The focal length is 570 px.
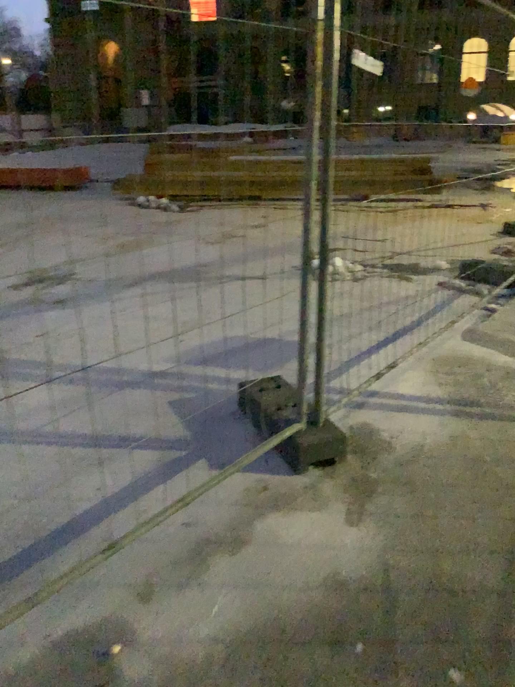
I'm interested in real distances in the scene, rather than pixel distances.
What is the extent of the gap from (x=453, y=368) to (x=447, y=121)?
1396 millimetres

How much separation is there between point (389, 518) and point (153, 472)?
0.95m

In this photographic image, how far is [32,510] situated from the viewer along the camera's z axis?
2154 millimetres

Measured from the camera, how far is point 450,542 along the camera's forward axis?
199 cm

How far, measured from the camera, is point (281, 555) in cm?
192

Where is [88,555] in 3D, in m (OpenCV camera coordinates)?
(-0.56, 0.73, 1.89)

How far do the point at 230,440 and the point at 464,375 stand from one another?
1532 mm

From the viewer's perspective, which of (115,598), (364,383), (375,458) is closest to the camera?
(115,598)

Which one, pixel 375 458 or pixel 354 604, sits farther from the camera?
pixel 375 458

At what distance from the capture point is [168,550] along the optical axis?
1935mm

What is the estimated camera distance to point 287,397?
270 centimetres

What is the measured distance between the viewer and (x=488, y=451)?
2553 millimetres

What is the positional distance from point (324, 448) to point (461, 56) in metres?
2.28

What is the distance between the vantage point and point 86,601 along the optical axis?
5.66ft

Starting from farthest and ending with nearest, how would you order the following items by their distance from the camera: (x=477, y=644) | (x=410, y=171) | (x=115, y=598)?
1. (x=410, y=171)
2. (x=115, y=598)
3. (x=477, y=644)

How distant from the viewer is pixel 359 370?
3.34 m

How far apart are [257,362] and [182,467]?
107 centimetres

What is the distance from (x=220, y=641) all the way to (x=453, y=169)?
272cm

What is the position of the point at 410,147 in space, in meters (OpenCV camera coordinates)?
(0.74, -0.91, 2.74)

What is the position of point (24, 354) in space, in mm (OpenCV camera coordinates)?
(-1443, 114, 3543)

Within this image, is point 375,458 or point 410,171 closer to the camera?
point 375,458

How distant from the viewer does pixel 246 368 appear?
325 cm

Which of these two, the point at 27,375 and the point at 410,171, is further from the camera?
the point at 27,375
